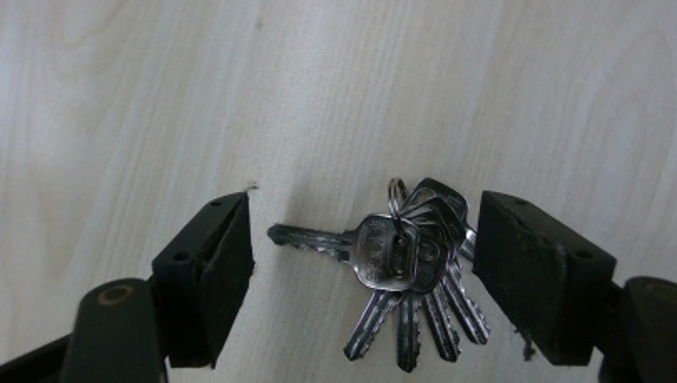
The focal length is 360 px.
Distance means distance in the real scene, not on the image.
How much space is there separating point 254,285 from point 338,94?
2.91 inches

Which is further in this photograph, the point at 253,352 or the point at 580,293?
the point at 253,352

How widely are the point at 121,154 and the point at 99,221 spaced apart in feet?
0.088

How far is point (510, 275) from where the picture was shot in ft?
0.273

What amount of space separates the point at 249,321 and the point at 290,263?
0.086ft

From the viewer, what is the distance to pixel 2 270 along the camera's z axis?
0.458 ft

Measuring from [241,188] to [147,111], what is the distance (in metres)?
0.046

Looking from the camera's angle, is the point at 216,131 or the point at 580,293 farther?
the point at 216,131

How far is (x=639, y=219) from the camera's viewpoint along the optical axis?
11.8 centimetres

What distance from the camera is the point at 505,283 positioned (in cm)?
8.5

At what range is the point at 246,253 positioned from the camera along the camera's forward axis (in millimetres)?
97

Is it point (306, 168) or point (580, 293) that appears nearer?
point (580, 293)

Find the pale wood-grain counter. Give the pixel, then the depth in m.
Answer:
[149,89], 0.133 m

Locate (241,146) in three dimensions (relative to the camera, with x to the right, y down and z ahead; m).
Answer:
(-0.035, -0.016, 0.130)

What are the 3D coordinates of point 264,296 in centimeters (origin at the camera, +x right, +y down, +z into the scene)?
(-2.6, 3.8, 13.0)

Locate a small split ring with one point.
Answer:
(397, 193)

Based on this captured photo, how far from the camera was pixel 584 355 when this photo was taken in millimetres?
71

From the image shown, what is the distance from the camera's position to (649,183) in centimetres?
11.7

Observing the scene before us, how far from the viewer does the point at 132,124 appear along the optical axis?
0.133 metres
